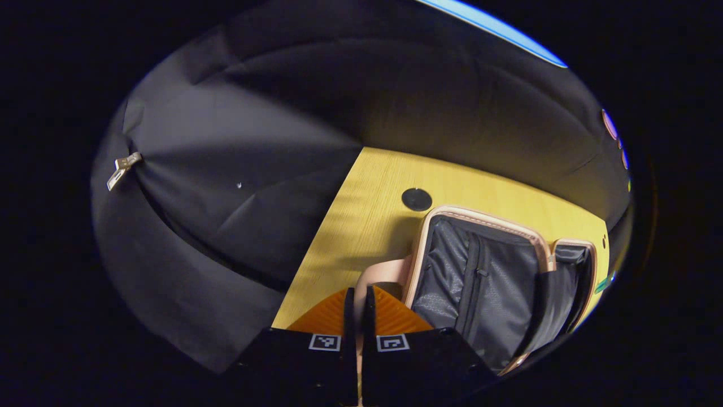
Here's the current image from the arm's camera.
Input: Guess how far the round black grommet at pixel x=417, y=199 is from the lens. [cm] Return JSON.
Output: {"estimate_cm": 27}
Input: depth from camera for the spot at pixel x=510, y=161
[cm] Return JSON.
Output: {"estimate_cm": 24}
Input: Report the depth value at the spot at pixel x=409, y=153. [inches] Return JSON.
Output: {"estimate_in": 13}
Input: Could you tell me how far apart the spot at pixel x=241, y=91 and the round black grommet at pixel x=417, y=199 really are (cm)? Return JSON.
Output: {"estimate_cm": 34}
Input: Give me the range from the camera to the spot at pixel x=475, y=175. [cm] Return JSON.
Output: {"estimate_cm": 30}
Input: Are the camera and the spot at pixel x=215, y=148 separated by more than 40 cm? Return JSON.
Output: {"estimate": false}
